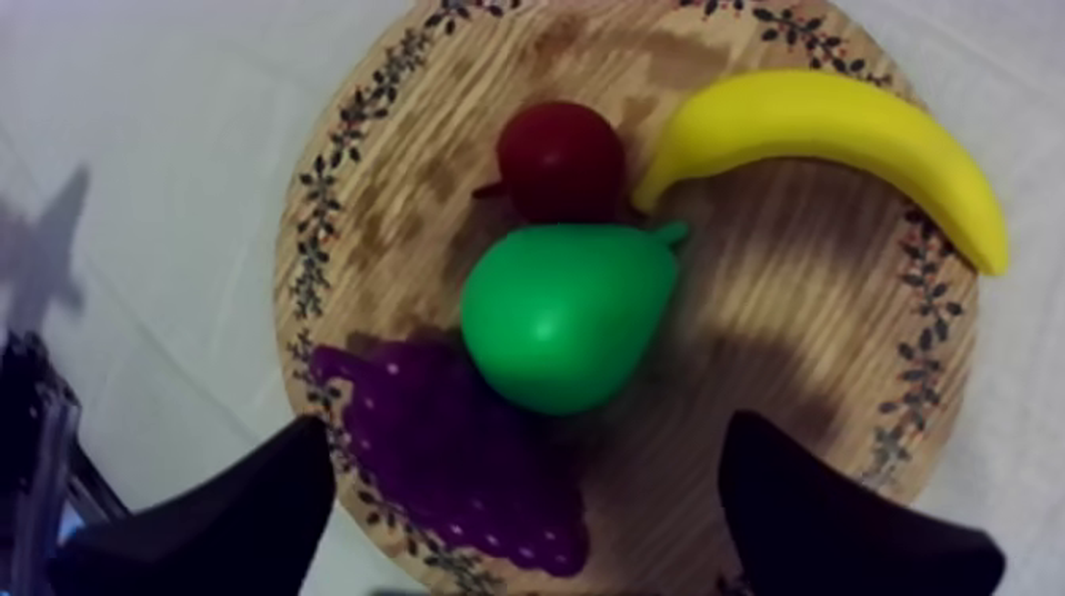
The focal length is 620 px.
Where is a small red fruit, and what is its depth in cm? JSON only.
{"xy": [560, 159], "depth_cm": 21.3}
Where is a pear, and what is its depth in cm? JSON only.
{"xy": [569, 316], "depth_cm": 20.0}
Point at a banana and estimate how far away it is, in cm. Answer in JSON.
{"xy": [840, 135], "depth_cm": 19.8}
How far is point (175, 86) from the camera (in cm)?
32.8
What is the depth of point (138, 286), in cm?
32.5
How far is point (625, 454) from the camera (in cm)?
24.2
